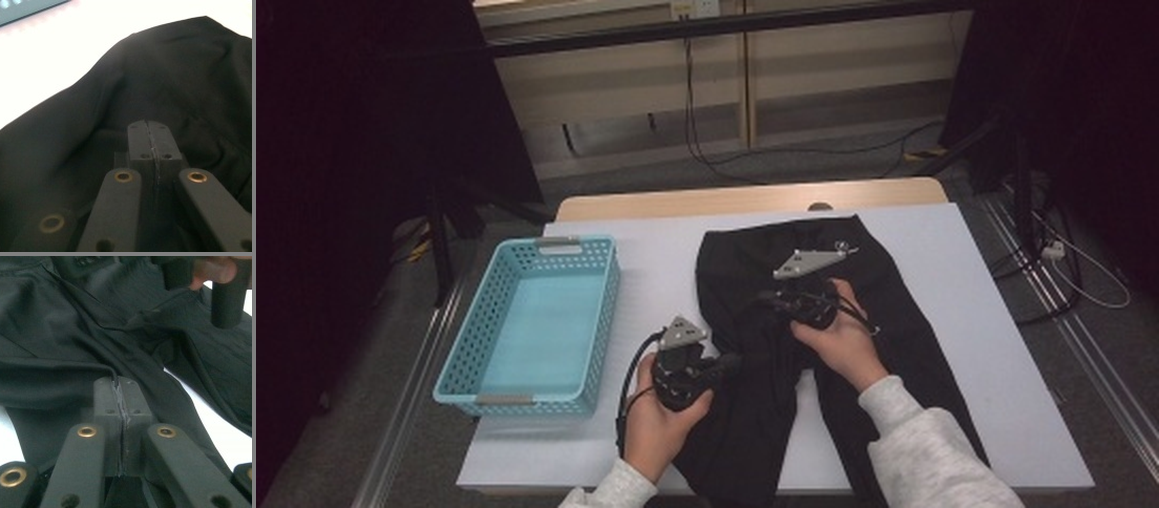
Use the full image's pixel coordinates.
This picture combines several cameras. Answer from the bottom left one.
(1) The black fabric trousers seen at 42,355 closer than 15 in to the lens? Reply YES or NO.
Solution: YES
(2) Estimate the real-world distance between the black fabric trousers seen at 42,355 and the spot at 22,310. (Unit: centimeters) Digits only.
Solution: 5.1
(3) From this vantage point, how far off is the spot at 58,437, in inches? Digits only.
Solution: 4.8
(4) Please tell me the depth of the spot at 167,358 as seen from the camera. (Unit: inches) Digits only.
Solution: 8.6
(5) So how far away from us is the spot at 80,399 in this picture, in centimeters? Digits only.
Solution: 14.6
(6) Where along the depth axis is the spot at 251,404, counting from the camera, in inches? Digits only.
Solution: 9.3
